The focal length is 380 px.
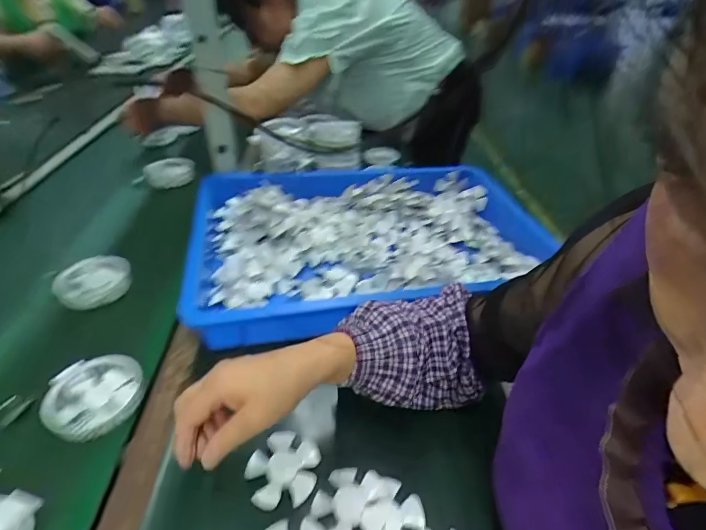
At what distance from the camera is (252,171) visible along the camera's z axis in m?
0.743

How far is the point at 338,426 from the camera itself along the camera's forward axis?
528mm

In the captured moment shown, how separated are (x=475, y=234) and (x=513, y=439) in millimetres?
483

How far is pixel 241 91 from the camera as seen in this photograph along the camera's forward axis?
0.896 metres

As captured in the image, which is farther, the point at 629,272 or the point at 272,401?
the point at 272,401

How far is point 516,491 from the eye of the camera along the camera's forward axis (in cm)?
28.6

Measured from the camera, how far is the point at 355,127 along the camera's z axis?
76.3 centimetres

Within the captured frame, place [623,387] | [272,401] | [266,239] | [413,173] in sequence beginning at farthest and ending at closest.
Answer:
[413,173] → [266,239] → [272,401] → [623,387]

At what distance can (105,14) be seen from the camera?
1709 mm

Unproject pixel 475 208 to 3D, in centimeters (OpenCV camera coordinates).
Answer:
(25.1, -11.6, 77.9)

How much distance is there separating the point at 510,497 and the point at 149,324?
2.778 ft

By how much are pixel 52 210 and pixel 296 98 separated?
61.1cm

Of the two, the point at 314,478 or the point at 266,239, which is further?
the point at 266,239

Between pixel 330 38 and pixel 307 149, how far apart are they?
28.8cm

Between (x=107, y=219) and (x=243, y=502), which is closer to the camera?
(x=243, y=502)

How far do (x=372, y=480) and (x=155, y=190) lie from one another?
783 mm

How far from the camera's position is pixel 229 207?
68.6 centimetres

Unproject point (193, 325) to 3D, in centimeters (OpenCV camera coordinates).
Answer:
(-18.4, 7.0, 43.9)

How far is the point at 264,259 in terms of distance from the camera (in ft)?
1.998

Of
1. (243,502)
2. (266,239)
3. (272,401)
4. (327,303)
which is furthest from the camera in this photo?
(266,239)

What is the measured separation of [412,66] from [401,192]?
451 millimetres

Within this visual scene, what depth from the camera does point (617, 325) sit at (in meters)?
0.224

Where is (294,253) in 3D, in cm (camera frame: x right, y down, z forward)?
(-9.8, -1.9, 63.5)
